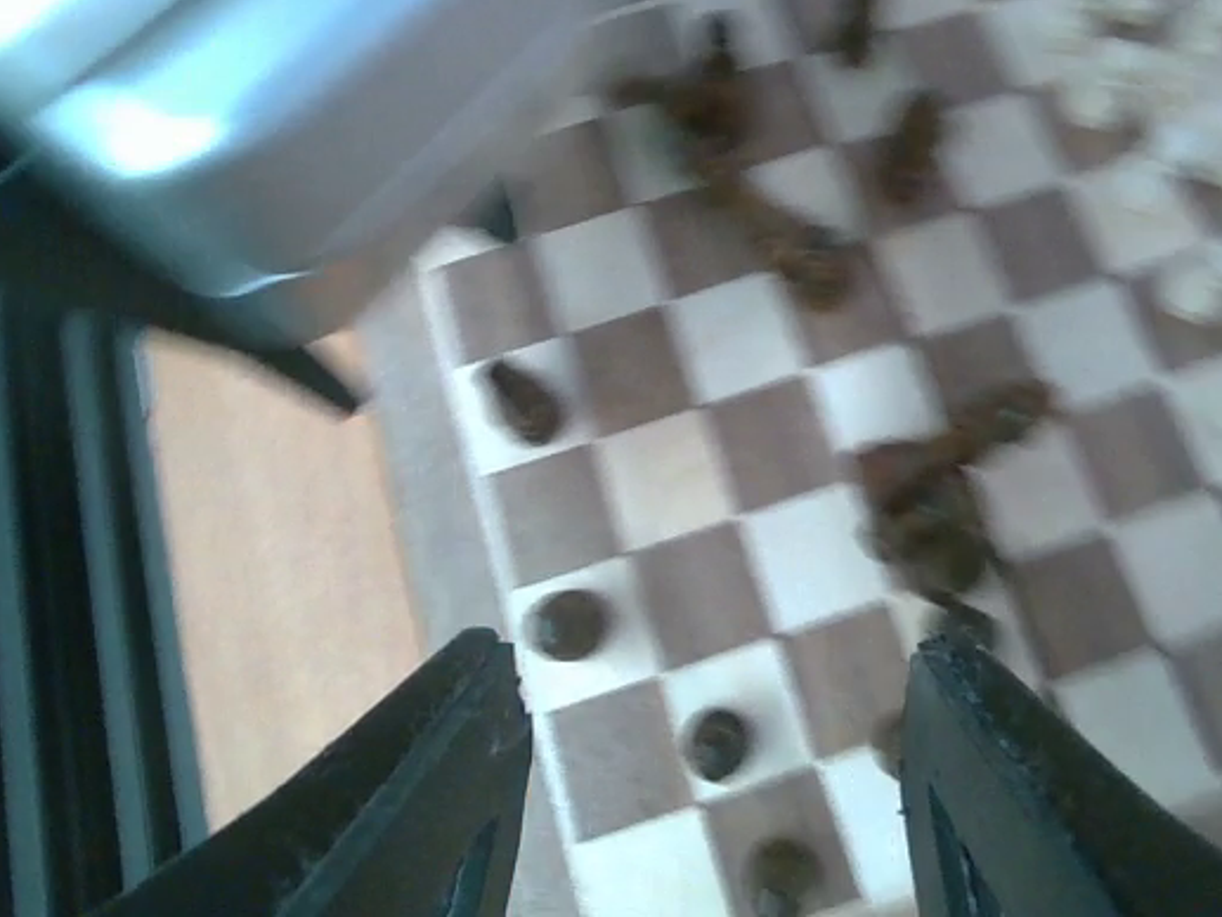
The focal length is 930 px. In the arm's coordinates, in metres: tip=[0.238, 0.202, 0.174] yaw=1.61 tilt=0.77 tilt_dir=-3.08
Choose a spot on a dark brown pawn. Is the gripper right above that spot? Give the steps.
Dark brown pawn: pixel (719, 733)
Going straight down, the gripper lands at: (726, 662)
Gap right in the image ≈ -0.001 m
Gap up in the image ≈ -0.015 m
Image right, in the arm's axes = (cos(yaw), sin(yaw)) = (cos(1.61), sin(1.61)) = (-0.039, 0.999)
Image up, in the arm's axes = (-sin(yaw), cos(yaw)) = (-0.999, -0.039)
Move = gap right · image right + gap up · image up = -0.001 · (-0.039, 0.999) + (-0.015) · (-0.999, -0.039) = (0.015, 0.000) m
Goal = tip + move = (0.238, 0.202) + (0.015, 0.000) = (0.253, 0.202) m
Length of the move = √(0.015² + 0.000²) = 0.015 m
Lined up (within 0.02 m)? 0.015 < 0.02, so yes
